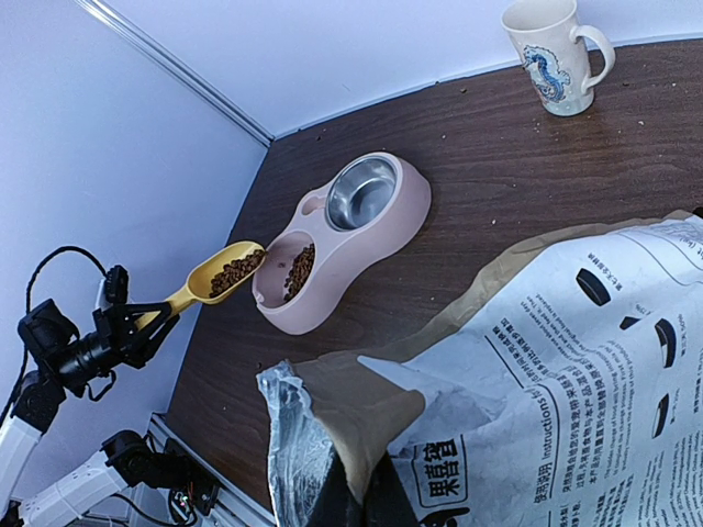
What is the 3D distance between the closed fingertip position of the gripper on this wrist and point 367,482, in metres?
0.022

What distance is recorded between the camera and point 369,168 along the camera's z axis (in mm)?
524

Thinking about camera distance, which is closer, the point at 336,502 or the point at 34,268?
the point at 336,502

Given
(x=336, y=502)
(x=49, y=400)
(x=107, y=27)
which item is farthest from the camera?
(x=107, y=27)

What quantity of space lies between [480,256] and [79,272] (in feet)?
2.312

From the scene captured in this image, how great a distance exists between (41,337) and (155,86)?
0.605 m

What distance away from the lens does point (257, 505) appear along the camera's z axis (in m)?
0.422

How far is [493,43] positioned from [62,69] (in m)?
0.825

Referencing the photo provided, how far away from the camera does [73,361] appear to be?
1.258 ft

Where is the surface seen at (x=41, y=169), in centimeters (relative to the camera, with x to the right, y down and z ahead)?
(-60.4, -17.5, 51.9)

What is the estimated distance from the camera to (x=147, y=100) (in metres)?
0.688

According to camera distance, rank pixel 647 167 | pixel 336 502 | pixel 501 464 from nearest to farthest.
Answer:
pixel 336 502 < pixel 501 464 < pixel 647 167

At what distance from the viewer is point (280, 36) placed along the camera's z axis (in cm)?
60.9

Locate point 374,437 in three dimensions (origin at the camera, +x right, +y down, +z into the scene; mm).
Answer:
(4, 41, 79)

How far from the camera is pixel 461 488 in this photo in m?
0.088

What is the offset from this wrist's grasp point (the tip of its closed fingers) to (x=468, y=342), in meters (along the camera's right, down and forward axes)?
(0.041, -0.024, 0.044)

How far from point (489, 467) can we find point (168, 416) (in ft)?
2.450

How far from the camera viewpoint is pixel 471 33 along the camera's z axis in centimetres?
49.5

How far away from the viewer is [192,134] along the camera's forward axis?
78.1 centimetres

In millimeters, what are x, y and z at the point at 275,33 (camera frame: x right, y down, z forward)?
(-155, -430, 603)

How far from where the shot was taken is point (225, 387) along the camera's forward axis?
0.572 meters

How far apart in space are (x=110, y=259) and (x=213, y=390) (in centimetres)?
33.9

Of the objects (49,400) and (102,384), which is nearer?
(49,400)

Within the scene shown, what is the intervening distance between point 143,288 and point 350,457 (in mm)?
763

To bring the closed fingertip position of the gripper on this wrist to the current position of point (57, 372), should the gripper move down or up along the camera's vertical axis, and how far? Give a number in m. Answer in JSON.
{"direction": "down", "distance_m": 0.096}

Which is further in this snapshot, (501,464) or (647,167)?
(647,167)

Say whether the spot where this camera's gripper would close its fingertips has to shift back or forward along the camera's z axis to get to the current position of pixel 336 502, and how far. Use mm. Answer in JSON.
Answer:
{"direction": "back", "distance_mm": 27}
